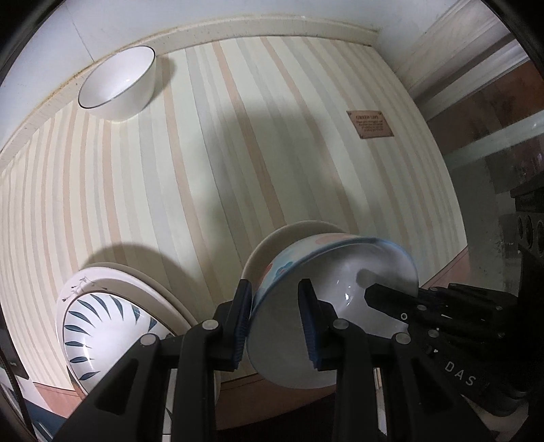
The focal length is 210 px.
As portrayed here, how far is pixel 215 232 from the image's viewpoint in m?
0.204

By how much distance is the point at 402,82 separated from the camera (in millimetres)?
308

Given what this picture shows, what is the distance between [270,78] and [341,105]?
0.350 ft

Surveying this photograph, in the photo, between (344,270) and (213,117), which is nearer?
(344,270)

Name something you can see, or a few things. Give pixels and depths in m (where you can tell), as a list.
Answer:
- striped table (203, 169): 0.207 m
- white bowl (117, 88)

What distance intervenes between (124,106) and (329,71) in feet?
0.984

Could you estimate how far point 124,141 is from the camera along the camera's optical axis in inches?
7.66

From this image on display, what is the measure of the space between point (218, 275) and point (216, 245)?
0.098ft

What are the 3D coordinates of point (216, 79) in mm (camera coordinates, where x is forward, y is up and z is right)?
(220, 204, -77)

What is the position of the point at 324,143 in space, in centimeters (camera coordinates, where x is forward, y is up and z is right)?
(23.1, 10.4, 6.2)

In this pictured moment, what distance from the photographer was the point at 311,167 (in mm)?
226

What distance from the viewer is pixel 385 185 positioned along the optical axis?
0.241 m

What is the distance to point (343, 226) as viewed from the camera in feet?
0.739

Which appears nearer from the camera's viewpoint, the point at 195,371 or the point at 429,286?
the point at 195,371

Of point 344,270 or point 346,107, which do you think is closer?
point 344,270

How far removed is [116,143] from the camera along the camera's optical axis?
0.192 metres

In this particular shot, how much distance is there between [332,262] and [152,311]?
0.163 meters

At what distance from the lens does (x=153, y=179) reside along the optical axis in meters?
0.198
